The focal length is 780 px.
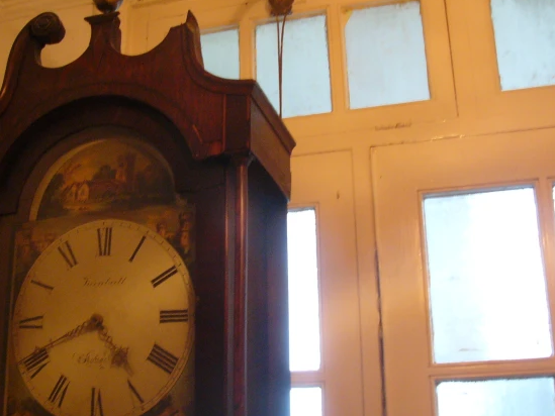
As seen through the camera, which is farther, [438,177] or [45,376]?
[438,177]

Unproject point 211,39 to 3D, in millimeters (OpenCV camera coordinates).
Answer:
(-158, -404, 1861)

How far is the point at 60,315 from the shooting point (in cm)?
121

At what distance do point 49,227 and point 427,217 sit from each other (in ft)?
2.48

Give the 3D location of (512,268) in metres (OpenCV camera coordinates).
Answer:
(0.46, 0.12, 1.53)

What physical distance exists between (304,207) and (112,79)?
54cm

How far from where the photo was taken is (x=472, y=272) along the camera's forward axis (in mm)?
1548

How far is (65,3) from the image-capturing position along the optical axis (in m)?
1.91

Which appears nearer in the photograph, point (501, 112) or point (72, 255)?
point (72, 255)

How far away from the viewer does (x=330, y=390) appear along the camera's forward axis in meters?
1.51

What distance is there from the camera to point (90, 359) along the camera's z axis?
117cm

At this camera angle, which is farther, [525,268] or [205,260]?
[525,268]

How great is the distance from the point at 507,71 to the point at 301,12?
481mm

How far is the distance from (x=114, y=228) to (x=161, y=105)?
0.69 ft

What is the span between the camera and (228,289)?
113 centimetres

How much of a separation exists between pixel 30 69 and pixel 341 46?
2.39ft

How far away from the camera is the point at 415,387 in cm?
148

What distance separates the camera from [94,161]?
128cm

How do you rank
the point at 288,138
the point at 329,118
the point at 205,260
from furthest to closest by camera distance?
the point at 329,118, the point at 288,138, the point at 205,260

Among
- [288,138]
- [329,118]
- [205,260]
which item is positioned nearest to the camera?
[205,260]

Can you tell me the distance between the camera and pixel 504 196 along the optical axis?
62.0 inches

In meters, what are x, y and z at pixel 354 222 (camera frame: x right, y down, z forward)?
(0.16, 0.03, 1.60)

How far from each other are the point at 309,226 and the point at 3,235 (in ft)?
2.09
